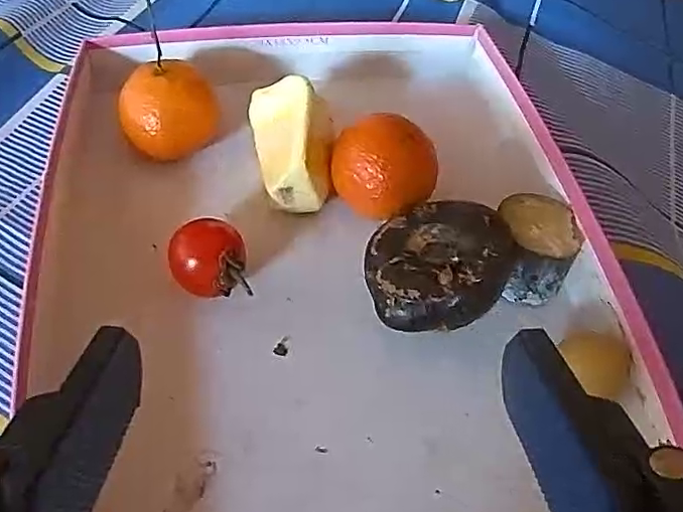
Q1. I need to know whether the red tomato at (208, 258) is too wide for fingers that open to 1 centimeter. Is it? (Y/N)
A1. Y

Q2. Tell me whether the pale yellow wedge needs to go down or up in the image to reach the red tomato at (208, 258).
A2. down

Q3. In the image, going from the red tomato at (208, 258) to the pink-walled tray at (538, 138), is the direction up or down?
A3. up

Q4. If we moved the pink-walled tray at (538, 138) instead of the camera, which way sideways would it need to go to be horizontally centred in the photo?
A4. left

